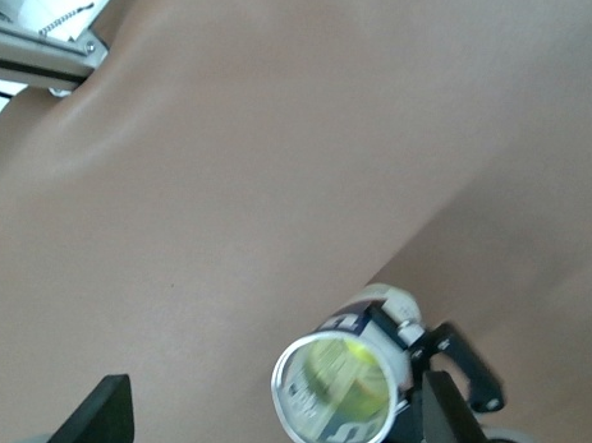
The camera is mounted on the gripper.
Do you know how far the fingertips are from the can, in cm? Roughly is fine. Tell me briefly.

18cm from the fingertips.

